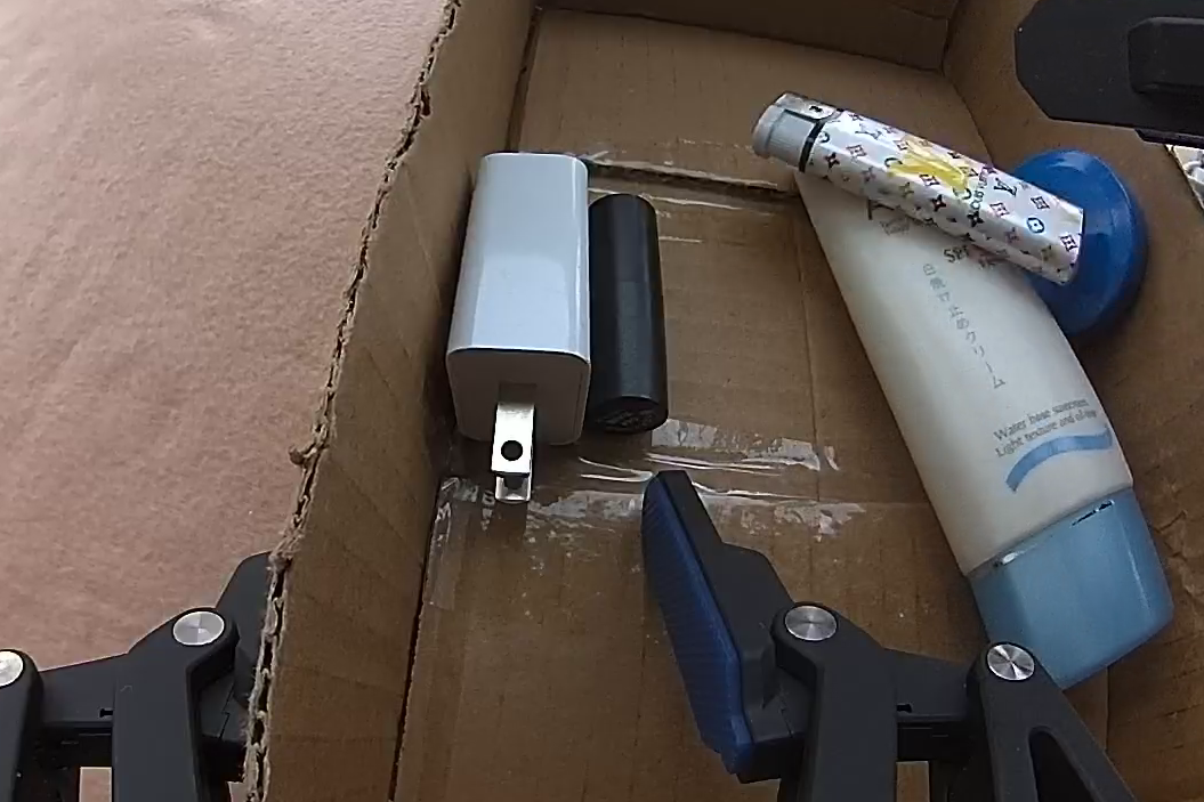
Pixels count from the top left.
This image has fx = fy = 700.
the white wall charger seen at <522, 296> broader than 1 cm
Yes
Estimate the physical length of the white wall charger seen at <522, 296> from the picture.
6.5 cm
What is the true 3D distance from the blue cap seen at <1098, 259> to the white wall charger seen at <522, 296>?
13.4 cm
